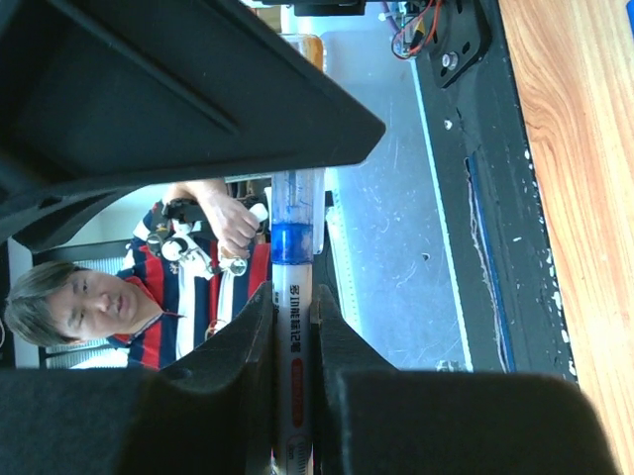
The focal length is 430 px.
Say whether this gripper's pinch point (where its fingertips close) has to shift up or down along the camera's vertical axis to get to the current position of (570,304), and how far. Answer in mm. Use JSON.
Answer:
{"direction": "down", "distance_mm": 23}

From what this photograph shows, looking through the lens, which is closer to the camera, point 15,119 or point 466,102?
point 15,119

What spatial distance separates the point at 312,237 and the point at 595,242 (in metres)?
0.197

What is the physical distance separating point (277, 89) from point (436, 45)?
313mm

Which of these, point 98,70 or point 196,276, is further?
point 196,276

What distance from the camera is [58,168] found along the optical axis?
0.099 m

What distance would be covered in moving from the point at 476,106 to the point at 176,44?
0.286 meters

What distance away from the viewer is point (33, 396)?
3.2 centimetres

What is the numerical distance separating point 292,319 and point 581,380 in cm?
23.9

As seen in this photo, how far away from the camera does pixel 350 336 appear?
9.3cm

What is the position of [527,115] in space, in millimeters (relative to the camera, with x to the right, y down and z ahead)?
(138, -80, 278)

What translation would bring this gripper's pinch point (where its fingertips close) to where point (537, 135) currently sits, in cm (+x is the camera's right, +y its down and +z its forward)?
(14.8, -8.5, 12.3)

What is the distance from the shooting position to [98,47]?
3.74 inches

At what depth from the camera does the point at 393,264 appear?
52.9 centimetres

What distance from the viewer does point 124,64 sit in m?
0.097

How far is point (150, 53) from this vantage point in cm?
9.6

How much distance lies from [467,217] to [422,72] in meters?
0.146

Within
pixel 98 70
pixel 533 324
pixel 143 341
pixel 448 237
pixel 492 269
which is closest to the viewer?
pixel 98 70

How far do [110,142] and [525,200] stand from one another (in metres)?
0.270

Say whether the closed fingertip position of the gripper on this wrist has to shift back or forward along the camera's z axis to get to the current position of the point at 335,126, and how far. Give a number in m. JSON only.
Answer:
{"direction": "back", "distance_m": 0.044}

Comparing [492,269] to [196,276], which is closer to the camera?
[492,269]

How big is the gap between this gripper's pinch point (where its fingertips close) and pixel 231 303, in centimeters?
95.2

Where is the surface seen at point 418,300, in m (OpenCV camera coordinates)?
(0.113, 0.070, 0.473)

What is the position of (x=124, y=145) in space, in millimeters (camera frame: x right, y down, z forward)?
(-46, -22, 101)

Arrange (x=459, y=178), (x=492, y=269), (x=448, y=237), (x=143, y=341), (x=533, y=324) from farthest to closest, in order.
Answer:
(x=143, y=341) → (x=448, y=237) → (x=459, y=178) → (x=492, y=269) → (x=533, y=324)

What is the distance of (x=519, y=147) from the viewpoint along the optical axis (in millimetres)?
290

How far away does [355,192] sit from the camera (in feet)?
2.114
